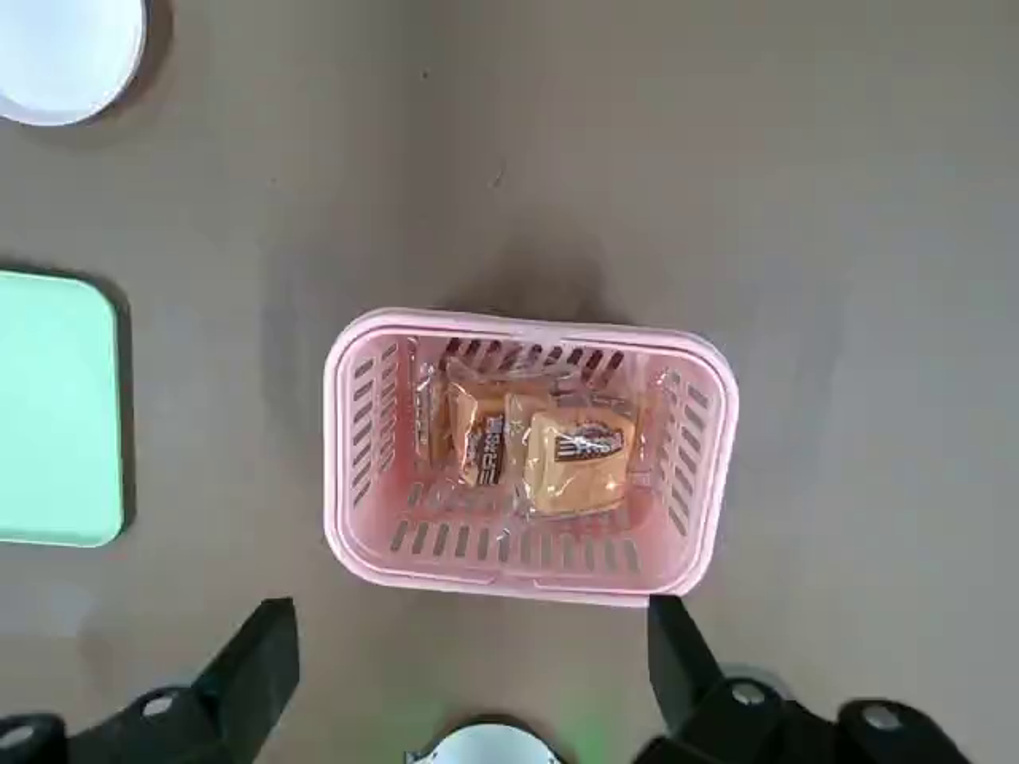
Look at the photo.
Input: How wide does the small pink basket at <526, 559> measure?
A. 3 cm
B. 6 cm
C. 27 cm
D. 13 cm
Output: C. 27 cm
